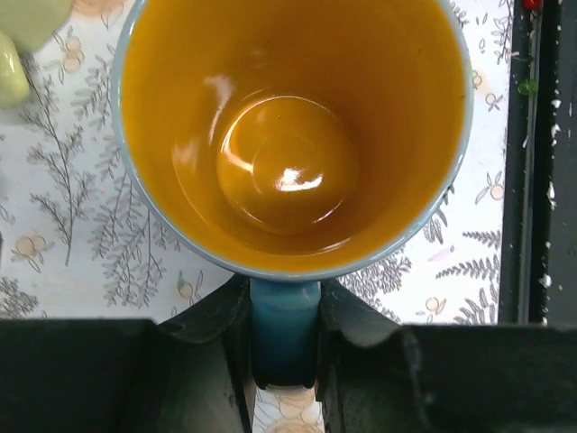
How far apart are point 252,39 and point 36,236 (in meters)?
0.170

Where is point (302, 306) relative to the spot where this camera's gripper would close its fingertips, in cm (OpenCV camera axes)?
(0.5, 0.5, -5.2)

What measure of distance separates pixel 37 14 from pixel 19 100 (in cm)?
4.5

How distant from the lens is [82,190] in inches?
7.69

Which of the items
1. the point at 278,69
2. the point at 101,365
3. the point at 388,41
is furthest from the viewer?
the point at 278,69

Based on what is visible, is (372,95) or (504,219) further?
(504,219)

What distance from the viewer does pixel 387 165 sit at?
0.116 metres

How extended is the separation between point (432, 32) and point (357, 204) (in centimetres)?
6.3

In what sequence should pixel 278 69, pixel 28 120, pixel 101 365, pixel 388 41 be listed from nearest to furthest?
pixel 101 365
pixel 388 41
pixel 278 69
pixel 28 120

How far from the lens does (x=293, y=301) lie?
3.82 inches

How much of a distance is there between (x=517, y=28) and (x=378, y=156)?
0.486ft

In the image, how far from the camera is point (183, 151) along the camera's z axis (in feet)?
0.380

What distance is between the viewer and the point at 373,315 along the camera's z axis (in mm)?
85

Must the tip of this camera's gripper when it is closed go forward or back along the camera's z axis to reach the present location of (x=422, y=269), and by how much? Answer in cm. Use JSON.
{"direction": "forward", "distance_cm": 4.9}

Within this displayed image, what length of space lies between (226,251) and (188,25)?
0.200 ft

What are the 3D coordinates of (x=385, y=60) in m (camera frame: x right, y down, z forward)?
(0.028, -0.046, 0.101)

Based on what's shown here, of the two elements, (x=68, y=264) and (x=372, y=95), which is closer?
(x=372, y=95)

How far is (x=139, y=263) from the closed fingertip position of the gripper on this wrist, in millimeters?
96

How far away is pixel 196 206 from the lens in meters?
0.112

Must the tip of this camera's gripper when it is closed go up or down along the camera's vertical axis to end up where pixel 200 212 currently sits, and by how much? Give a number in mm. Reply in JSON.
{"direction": "up", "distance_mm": 22}

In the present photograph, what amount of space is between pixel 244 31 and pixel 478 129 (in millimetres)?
149

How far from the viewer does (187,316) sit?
0.272ft

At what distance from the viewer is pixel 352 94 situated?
12.5 cm

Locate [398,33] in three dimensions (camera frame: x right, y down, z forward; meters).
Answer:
(0.029, -0.049, 0.092)

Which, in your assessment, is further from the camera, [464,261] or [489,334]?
[464,261]

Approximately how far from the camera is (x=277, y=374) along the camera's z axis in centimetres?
10.4

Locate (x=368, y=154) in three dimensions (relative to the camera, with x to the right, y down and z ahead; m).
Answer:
(0.030, -0.024, 0.132)
